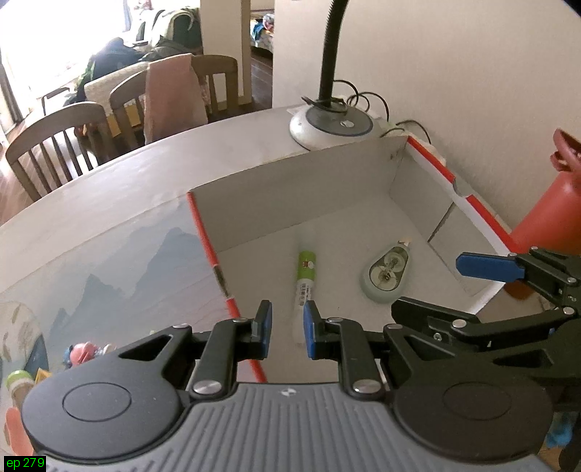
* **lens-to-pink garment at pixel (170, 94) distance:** 74.2 cm
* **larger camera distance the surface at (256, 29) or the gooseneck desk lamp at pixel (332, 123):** the surface at (256, 29)
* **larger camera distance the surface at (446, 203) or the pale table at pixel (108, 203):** the pale table at pixel (108, 203)
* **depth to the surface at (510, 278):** 13.8 cm
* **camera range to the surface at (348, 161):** 30.0 cm
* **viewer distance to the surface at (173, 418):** 4.6 cm
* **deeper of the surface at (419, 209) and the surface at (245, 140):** the surface at (245, 140)
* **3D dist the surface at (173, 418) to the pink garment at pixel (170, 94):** 94.1 cm
